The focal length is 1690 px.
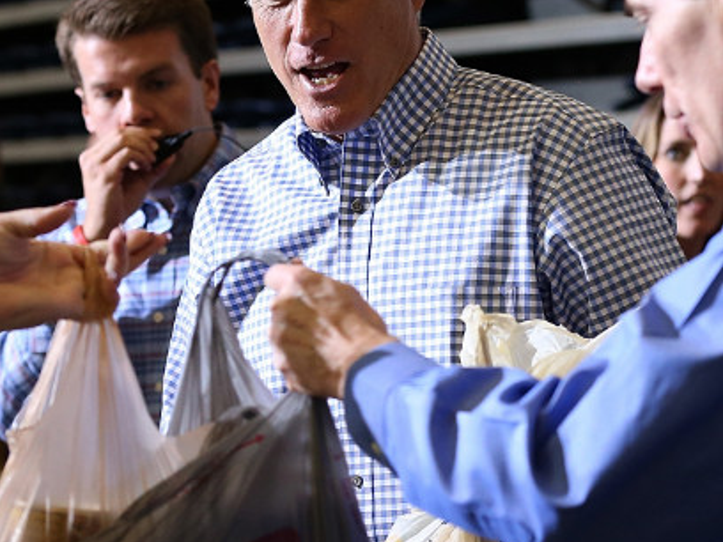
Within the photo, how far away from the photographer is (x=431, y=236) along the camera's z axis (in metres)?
2.27

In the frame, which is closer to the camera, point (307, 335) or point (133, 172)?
point (307, 335)

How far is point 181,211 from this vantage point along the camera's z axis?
3176mm

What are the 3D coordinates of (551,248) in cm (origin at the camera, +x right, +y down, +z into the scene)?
(24, -3, 220)

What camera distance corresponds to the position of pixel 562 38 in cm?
629

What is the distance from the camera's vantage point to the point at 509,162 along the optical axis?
226 centimetres

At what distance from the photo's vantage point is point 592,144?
226 centimetres

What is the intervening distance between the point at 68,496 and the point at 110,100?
5.47 feet

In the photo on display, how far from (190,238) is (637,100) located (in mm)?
3511

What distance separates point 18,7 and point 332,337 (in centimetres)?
834

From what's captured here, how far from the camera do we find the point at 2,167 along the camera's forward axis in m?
9.91

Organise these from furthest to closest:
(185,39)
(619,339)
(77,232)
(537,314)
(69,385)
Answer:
(185,39) → (77,232) → (537,314) → (69,385) → (619,339)

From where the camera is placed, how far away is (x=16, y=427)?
178 centimetres

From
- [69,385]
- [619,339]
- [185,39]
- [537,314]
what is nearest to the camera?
[619,339]

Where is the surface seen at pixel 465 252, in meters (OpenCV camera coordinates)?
(0.14, -0.02, 2.23)

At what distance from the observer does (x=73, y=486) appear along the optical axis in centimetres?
171

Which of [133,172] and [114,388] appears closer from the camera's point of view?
[114,388]

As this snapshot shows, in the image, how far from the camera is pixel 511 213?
2.22 metres

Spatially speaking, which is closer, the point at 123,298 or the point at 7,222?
the point at 7,222

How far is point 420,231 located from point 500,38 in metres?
4.37

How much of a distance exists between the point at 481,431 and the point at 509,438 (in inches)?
1.1

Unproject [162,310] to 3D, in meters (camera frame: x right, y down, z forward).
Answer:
(-0.36, 0.07, 3.01)

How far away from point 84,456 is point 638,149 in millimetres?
954
